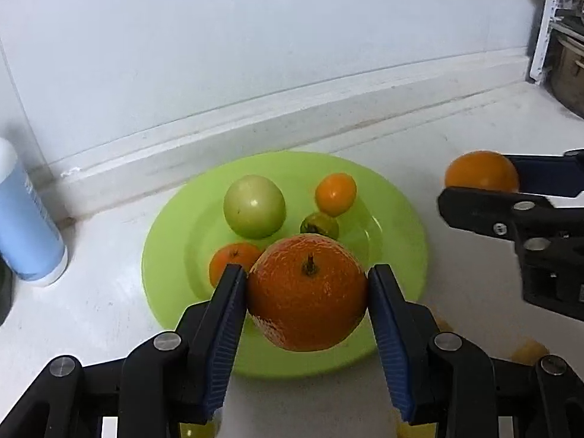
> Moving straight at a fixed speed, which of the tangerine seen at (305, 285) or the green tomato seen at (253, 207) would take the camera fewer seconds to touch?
The tangerine
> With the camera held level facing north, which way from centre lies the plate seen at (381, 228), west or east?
East
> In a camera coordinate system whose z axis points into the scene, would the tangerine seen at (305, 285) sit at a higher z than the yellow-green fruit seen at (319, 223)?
No
